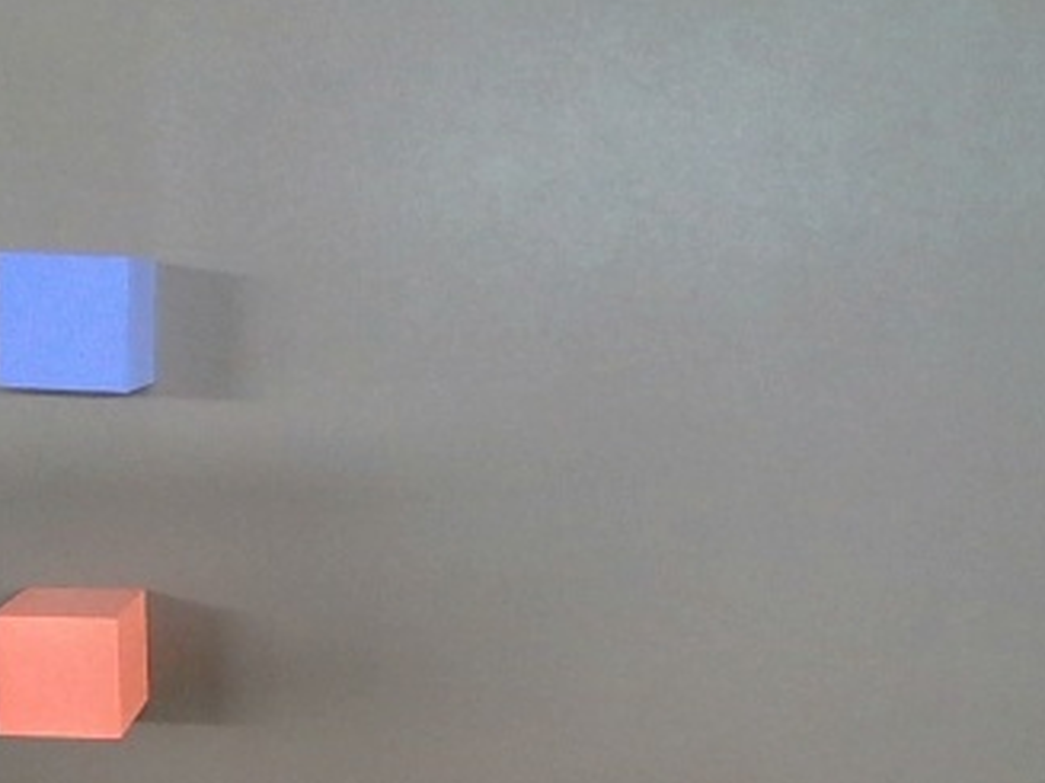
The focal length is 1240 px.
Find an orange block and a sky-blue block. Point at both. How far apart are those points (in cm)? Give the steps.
Orange block: pixel (68, 659), depth ≈ 58.8 cm
Sky-blue block: pixel (75, 317), depth ≈ 55.4 cm
Difference across the image ≈ 15.7 cm
Depth difference = 58.8 - 55.4 = 3.4 cm
Total distance = √(difference across the image² + depth difference²) = √(15.7² + 3.4²) = 16.1 cm
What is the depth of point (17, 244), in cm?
60.6
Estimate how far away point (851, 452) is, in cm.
61.6
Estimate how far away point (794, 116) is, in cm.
58.2
